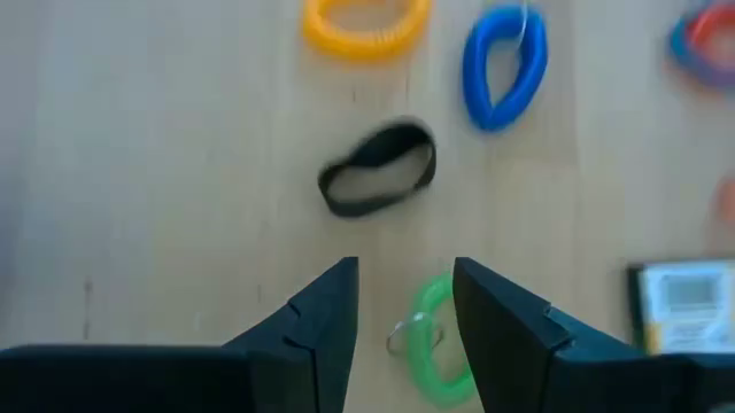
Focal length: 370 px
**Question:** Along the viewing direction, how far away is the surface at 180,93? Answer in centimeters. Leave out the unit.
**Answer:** 15.5

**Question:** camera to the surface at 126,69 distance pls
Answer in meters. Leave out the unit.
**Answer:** 0.153

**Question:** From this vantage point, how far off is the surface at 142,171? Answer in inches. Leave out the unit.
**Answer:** 5.9

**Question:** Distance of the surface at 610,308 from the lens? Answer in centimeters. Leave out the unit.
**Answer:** 17.0

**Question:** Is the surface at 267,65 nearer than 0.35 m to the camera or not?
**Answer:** yes

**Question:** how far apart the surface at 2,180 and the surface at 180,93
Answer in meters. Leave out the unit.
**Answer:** 0.074

